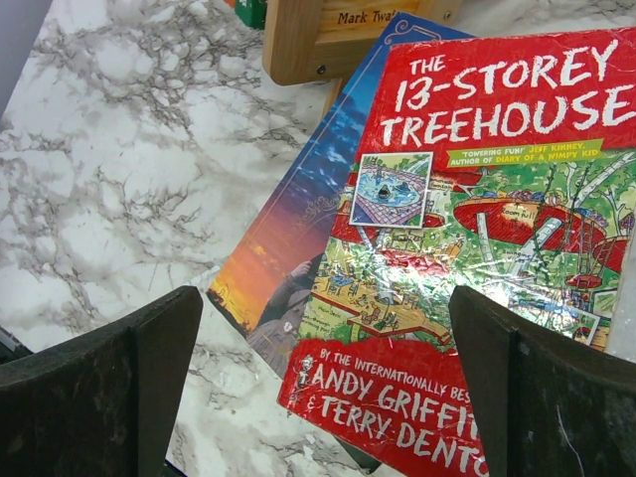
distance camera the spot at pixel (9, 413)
Roughly 65 mm from the viewpoint.
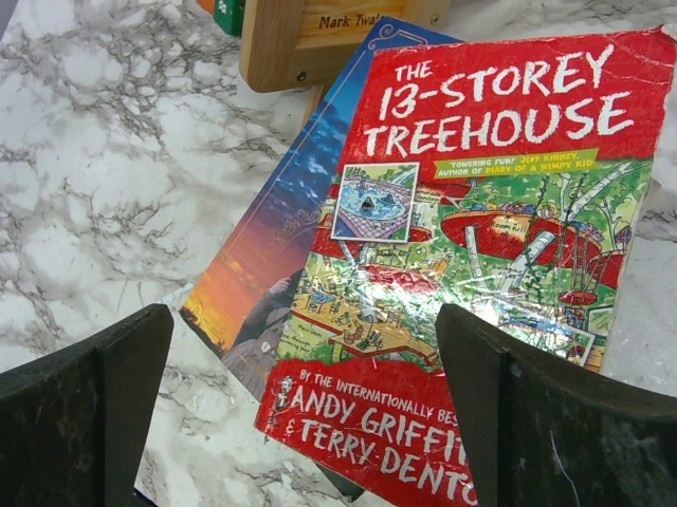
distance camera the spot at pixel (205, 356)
Roughly 372 mm from the viewpoint.
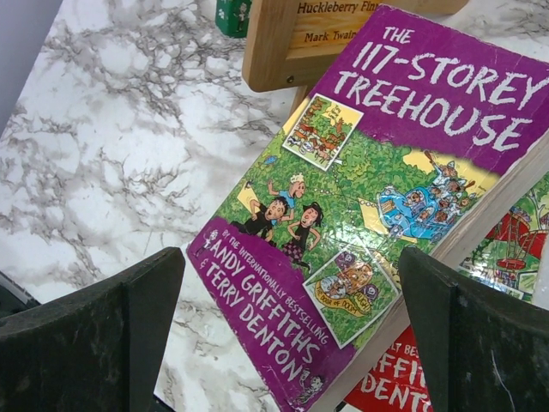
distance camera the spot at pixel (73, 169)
Roughly 543 mm from the viewpoint.
